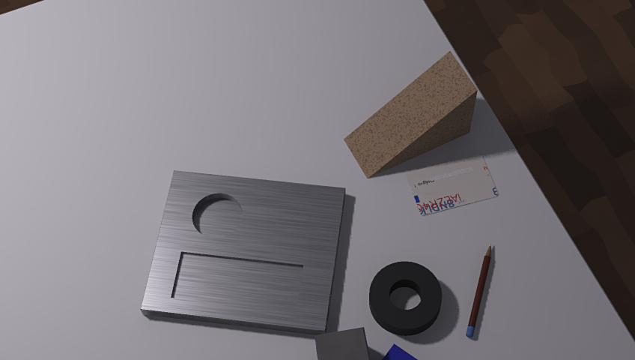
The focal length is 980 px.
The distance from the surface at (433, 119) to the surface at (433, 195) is 0.080 metres.
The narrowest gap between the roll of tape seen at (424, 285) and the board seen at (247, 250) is 0.038 metres.
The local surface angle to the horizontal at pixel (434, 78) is 33 deg.
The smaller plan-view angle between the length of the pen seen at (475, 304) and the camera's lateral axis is 73 deg.
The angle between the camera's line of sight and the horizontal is 60 deg.
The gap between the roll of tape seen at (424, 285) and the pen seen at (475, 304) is 0.030 metres.
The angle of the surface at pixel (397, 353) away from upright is 90 deg.
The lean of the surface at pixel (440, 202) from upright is 90 deg.
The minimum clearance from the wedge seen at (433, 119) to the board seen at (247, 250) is 0.030 metres.
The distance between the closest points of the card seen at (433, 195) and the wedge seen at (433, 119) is 0.013 metres.
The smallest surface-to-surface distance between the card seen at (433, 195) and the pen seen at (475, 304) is 0.051 metres.
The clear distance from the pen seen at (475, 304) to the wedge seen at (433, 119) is 0.127 metres.
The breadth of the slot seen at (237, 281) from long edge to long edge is 0.051 metres.
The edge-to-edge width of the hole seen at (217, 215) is 0.053 metres.
